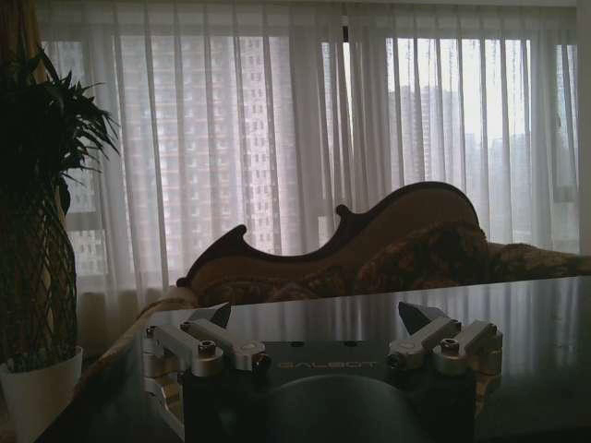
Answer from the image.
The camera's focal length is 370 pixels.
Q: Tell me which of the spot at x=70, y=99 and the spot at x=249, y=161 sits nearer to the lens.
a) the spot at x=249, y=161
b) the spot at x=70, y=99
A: b)
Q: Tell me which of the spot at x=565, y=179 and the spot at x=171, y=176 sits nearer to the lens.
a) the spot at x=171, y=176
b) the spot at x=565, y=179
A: a)
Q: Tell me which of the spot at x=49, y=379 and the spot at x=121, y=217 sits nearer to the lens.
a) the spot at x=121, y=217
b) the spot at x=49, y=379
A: b)
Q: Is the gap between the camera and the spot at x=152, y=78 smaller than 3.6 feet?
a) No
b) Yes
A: a)
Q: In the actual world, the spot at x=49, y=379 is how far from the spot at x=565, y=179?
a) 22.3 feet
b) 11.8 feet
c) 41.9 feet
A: b)
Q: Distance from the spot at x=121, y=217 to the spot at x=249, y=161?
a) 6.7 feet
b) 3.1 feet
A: b)
